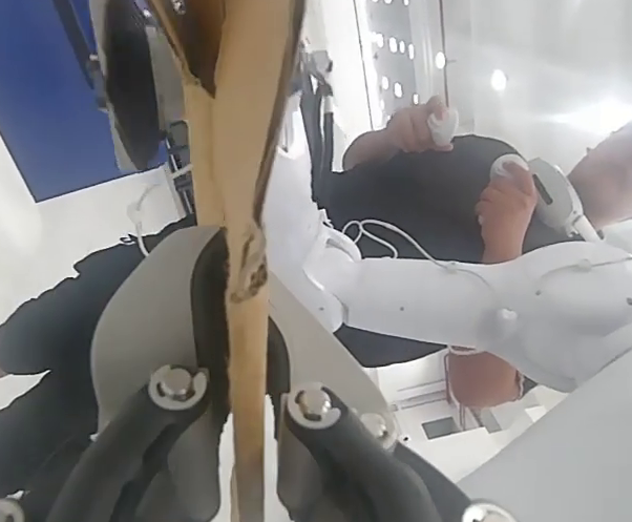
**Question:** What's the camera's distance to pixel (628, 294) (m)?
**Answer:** 0.463 m

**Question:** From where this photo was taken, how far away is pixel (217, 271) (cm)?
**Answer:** 11.7 cm

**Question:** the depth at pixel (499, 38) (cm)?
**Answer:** 639.1 cm

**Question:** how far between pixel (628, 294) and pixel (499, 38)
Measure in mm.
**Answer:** 6787 mm

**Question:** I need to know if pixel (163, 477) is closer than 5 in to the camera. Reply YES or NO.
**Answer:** YES

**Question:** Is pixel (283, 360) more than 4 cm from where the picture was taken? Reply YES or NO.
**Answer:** YES

